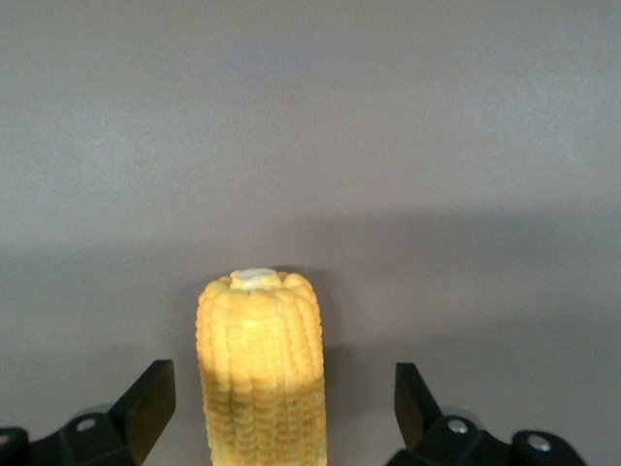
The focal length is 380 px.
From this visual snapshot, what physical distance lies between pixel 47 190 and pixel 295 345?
13.6cm

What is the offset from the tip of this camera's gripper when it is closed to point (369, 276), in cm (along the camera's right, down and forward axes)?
(3.7, -4.0, 1.3)

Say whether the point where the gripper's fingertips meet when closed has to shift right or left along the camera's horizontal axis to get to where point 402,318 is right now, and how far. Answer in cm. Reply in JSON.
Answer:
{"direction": "right", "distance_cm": 5.3}

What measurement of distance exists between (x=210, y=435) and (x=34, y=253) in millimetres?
118

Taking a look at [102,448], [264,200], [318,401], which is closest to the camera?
[102,448]

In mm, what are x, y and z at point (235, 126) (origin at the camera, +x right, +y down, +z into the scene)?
(-35, -48, 169)

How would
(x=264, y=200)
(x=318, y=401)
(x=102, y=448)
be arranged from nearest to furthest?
(x=102, y=448)
(x=318, y=401)
(x=264, y=200)

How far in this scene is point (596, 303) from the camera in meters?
0.177

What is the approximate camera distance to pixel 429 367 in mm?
182

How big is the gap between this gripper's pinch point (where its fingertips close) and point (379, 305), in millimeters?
52

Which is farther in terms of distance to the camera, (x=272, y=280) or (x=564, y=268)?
(x=564, y=268)

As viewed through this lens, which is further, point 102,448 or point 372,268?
point 372,268

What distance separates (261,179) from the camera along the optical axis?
0.171 metres

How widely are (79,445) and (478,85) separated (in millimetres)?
194

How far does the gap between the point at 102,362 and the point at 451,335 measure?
0.559ft

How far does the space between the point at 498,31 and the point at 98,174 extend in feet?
0.624

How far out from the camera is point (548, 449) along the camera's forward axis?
0.092 m

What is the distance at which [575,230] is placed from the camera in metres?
0.173

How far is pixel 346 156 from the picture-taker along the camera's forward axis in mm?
170

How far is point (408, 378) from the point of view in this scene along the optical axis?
132mm

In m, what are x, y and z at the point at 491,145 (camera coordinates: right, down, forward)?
(0.081, -0.040, 0.169)

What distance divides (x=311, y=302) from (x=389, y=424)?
0.084 metres

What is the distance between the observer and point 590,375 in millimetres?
181

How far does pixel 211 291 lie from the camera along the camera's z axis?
0.487 feet

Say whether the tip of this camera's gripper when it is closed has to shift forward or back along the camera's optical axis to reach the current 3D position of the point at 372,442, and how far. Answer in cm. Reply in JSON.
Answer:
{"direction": "forward", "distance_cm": 2.3}

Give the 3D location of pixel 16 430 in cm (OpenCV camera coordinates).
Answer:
(-12.0, 8.0, 15.2)

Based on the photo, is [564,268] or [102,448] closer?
[102,448]
